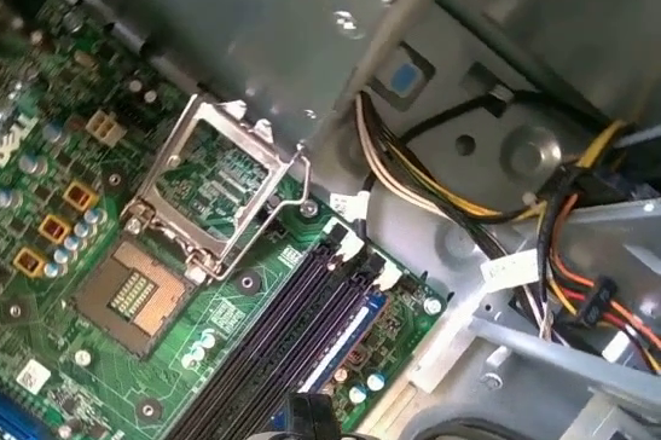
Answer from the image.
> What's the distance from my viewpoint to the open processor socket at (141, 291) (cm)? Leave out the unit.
21.7
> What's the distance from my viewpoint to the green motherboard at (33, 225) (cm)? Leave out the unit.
21.3
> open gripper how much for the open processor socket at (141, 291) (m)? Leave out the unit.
0.040
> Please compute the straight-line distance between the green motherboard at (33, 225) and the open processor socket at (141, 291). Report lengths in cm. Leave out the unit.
5.7
